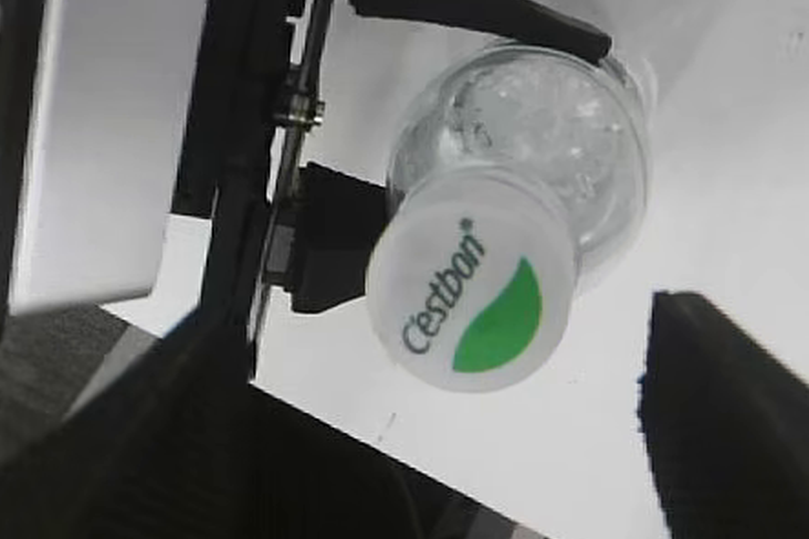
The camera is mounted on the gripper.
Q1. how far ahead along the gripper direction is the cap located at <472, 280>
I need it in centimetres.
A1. 1.6 centimetres ahead.

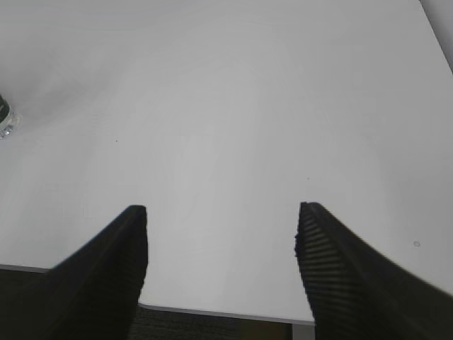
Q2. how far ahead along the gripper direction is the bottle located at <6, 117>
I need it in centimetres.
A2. 30.5 centimetres ahead.

